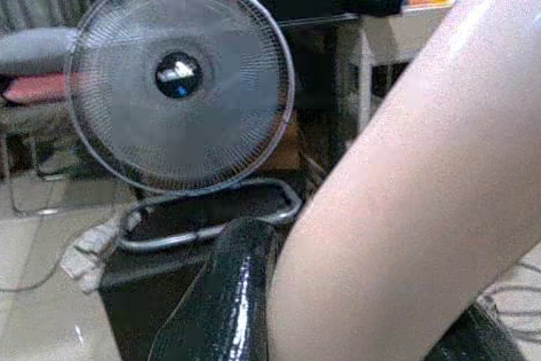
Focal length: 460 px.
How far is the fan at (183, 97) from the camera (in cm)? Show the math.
True span ≈ 43.2 cm
Edges: (70, 104), (293, 92)
Span in pixels = √((293 − 70)² + (104 − 92)²) = 223 px
Depth = focal length × true span ÷ span in pixels = 460 × 43.2 ÷ 223 = 89.1 cm
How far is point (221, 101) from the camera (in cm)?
89.0
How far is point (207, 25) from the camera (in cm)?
88.9
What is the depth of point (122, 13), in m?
0.872
